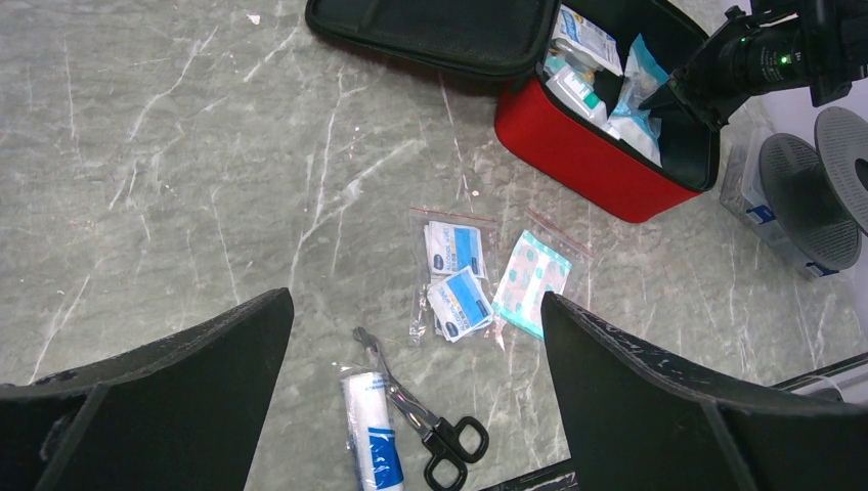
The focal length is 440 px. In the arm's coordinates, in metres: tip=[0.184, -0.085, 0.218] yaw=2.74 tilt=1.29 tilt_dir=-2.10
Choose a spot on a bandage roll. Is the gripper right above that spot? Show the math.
Bandage roll: pixel (371, 435)
Going straight down, the gripper lands at: (312, 364)
Error right in the image ≈ 0.040 m
Error up in the image ≈ -0.047 m
Image right, in the arm's axes = (cos(yaw), sin(yaw)) = (cos(2.74), sin(2.74)) = (-0.920, 0.391)
Image up, in the arm's axes = (-sin(yaw), cos(yaw)) = (-0.391, -0.920)
Move = error right * image right + error up * image up = 0.040 * (-0.920, 0.391) + (-0.047) * (-0.391, -0.920) = (-0.018, 0.059) m
Goal = tip + move = (0.184, -0.085) + (-0.018, 0.059) = (0.166, -0.026) m
Length of the move = sqrt((-0.018)^2 + 0.059^2) = 0.062 m
Lined up (within 0.02 m)? 0.062 >= 0.02, so no
